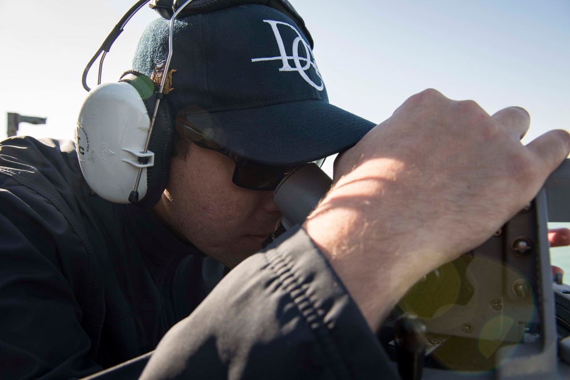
### How far is the black foam ear pad from me, looking through this camera? Roughly is fine. Say it as you would aloud.
Nineteen inches

### Tell me how far into the scene the black sunglasses sits, measured from the camera. Roughly is fine. Say it as you would aloud.
Nineteen inches

### What does the white ear cup measure lengthwise? Roughly is fine. Say it as you would aloud.
Four inches

